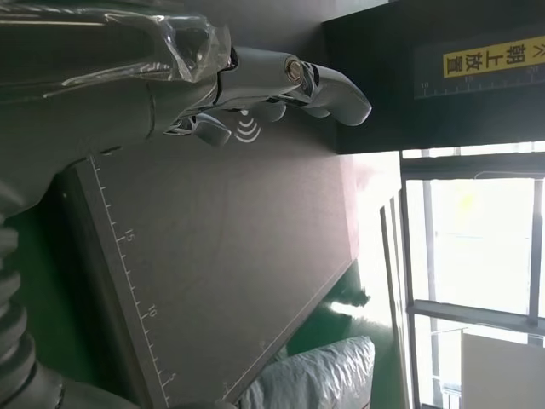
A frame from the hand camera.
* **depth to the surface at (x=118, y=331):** 0.206 meters
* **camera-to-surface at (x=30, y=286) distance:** 0.181 meters
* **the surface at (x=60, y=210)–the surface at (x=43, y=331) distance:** 0.063 meters
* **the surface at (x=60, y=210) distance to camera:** 0.185 meters
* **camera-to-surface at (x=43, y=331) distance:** 0.187 meters
